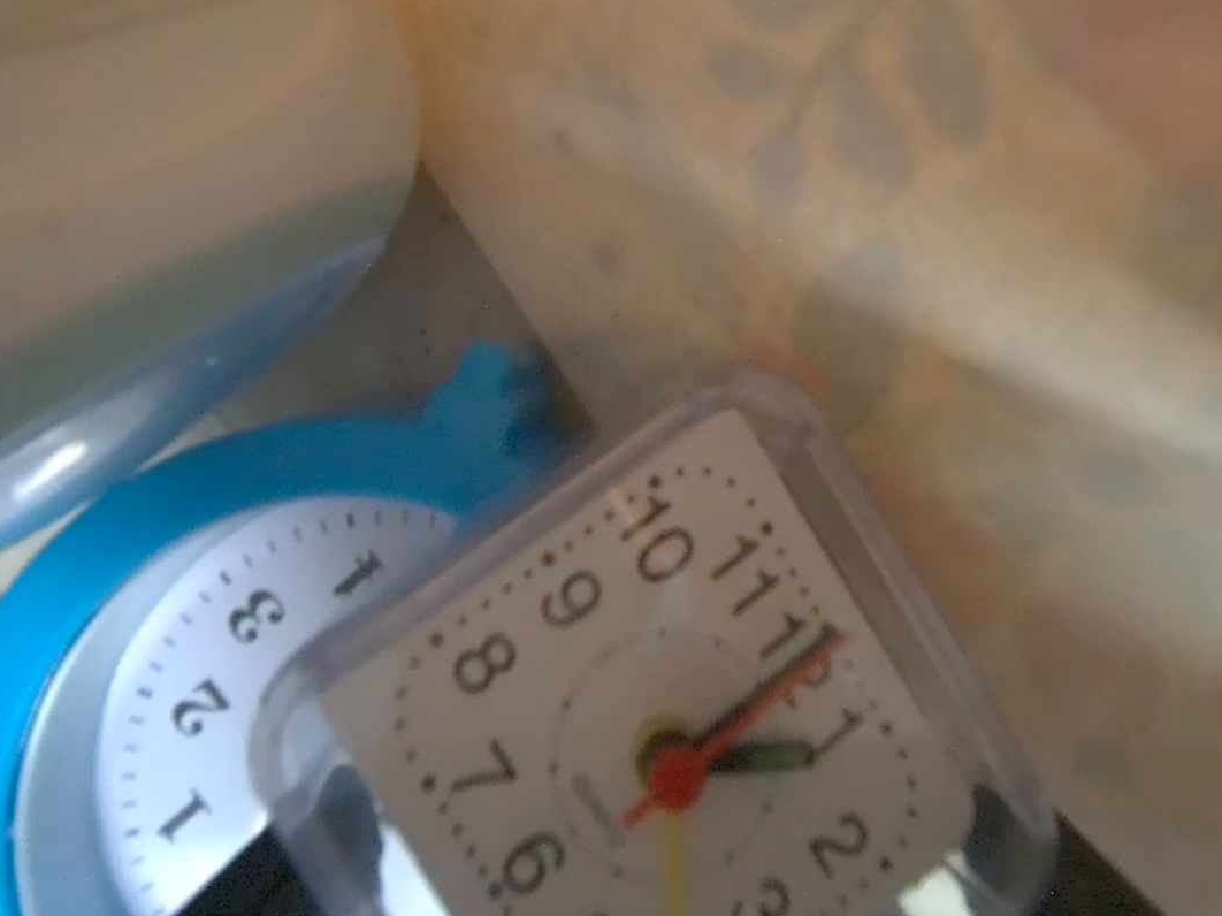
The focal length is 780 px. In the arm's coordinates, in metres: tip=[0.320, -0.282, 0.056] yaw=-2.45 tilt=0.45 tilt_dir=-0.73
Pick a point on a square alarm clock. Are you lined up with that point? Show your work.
Square alarm clock: pixel (665, 730)
Going straight down, the gripper lands at: (659, 822)
Offset right in the picture ≈ 0.003 m
Offset up in the picture ≈ 0.019 m
Picture right, in the arm's axes = (cos(yaw), sin(yaw)) = (cos(-2.45), sin(-2.45)) = (-0.770, -0.638)
Picture up, in the arm's axes = (-sin(yaw), cos(yaw)) = (0.638, -0.770)
Move = offset right * picture right + offset up * picture up = 0.003 * (-0.770, -0.638) + 0.019 * (0.638, -0.770) = (0.010, -0.017) m
Target = tip + move = (0.320, -0.282) + (0.010, -0.017) = (0.330, -0.299) m
Distance to move = sqrt(0.010^2 + (-0.017)^2) = 0.01972 m
Lined up (within 0.02 m)? 0.01972 < 0.02, so yes
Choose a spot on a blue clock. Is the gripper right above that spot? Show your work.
Blue clock: pixel (90, 802)
Going straight down, the gripper lands at: (659, 822)
Offset right in the picture ≈ -0.083 m
Offset up in the picture ≈ -0.006 m, after correcting for the viewing angle (in raw pixels, the point is above the landing spot)
Picture right, in the arm's axes = (cos(yaw), sin(yaw)) = (cos(-2.45), sin(-2.45)) = (-0.770, -0.638)
Picture up, in the arm's axes = (-sin(yaw), cos(yaw)) = (0.638, -0.770)
Move = offset right * picture right + offset up * picture up = -0.083 * (-0.770, -0.638) + (-0.006) * (0.638, -0.770) = (0.060, 0.058) m
Target = tip + move = (0.320, -0.282) + (0.060, 0.058) = (0.380, -0.224) m
Distance to move = sqrt(0.060^2 + 0.058^2) = 0.083 m
Lined up (within 0.02 m)? 0.083 >= 0.02, so no
